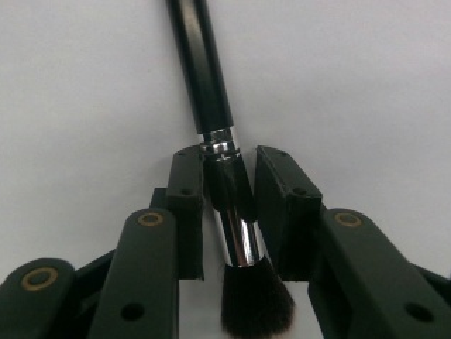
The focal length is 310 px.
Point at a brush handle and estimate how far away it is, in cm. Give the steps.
Location: (203, 65)
Opposite edges: (182, 68), (217, 59)
Size in the image = √((217 − 182)² + (68 − 59)²) = 36 px
True size ≈ 1.1 cm
Distance from the camera = focal length × true size / size in the image = 310 × 1.1 / 36 = 9.5 cm
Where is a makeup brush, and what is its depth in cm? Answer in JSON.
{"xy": [257, 304], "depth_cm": 9.0}
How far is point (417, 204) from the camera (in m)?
0.111
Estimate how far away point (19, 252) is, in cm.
11.6
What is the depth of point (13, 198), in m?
0.112
